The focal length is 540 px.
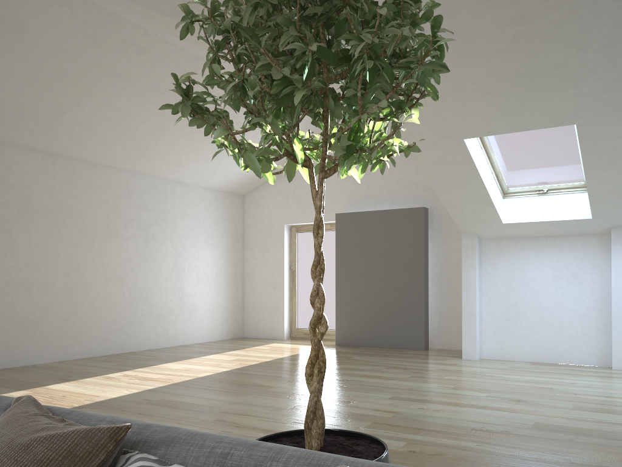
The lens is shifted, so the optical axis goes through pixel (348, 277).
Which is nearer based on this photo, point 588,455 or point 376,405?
point 588,455

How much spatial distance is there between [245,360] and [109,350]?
2.18 meters

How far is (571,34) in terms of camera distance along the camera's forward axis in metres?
4.01

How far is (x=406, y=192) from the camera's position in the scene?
892 cm

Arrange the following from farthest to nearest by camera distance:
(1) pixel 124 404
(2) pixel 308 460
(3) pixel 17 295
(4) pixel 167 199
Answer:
(4) pixel 167 199
(3) pixel 17 295
(1) pixel 124 404
(2) pixel 308 460

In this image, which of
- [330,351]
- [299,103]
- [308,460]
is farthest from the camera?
[330,351]

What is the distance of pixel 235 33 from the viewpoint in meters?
1.43

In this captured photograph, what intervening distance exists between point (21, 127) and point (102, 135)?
3.16ft

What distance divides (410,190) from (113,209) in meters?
4.61

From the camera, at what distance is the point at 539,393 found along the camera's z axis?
5.05 m

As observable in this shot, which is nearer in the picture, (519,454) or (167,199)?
(519,454)

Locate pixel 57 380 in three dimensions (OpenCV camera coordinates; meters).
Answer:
(-3.12, 1.09, 5.79)

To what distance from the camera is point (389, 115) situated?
1523mm

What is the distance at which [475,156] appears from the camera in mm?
5808

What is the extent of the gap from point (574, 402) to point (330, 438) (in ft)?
11.9

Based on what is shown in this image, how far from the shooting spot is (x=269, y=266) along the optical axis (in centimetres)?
1026

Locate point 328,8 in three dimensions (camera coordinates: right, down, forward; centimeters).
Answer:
(-5, -65, 130)

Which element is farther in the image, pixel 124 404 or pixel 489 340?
pixel 489 340

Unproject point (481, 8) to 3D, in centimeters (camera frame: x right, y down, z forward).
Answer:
(98, -197, 394)

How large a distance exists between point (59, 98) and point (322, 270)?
602 cm

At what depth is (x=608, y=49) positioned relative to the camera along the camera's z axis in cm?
408

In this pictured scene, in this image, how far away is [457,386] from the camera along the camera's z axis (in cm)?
542

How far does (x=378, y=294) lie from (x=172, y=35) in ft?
16.0
